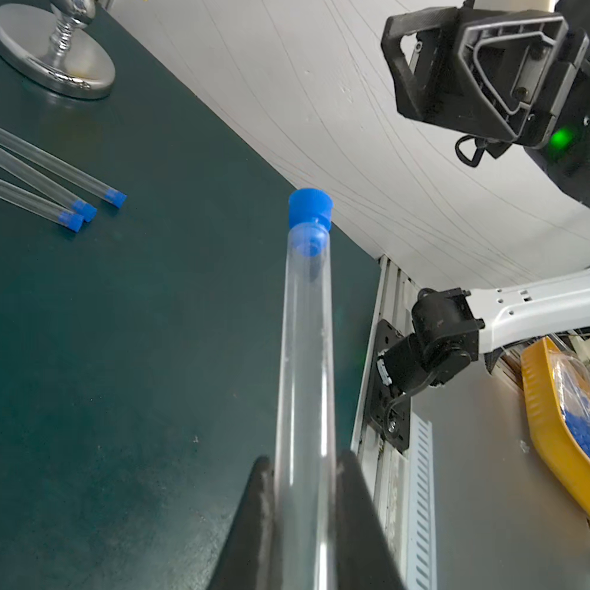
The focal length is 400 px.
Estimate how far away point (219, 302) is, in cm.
45.8
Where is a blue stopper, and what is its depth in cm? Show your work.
Position in the image: (309, 202)
Endpoints: (289, 207), (331, 210)
Apparent size = √((331 - 289)² + (210 - 207)²) = 42 px
Physical size ≈ 1.6 cm
Depth = focal length · physical size / apparent size = 400 · 1.6 / 42 = 15.2 cm
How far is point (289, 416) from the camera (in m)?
0.100
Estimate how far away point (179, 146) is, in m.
0.601
